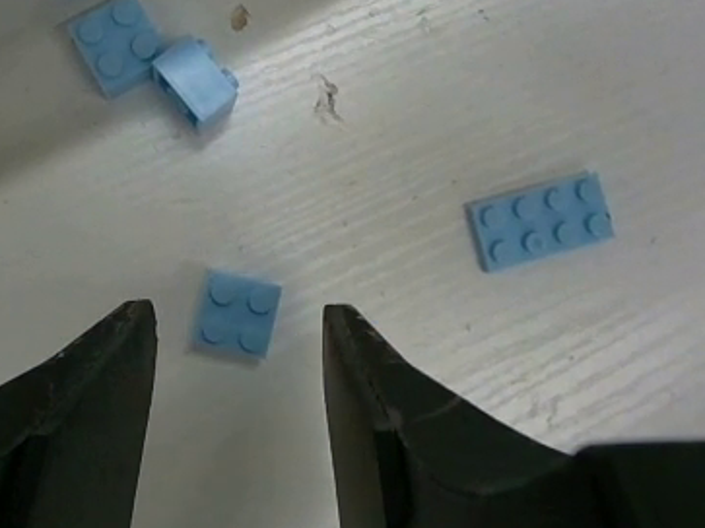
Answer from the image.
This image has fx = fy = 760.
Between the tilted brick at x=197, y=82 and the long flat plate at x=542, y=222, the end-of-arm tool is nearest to the tilted brick.
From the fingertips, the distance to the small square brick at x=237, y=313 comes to 17 millimetres.
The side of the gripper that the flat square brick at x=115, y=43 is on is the left.
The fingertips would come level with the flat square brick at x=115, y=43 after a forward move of 49 millimetres.
